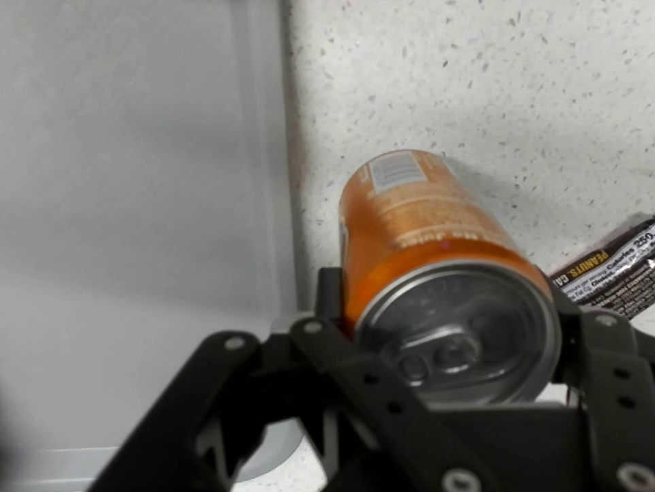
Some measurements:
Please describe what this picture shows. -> A black robotic gripper is positioned around an orange beverage can lying on its side on a speckled white surface, with a grey tray to the left and a dark wrapped snack bar to the right.
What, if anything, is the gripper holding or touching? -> An orange can.
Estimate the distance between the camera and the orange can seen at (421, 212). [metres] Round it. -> 0.15 m or so.
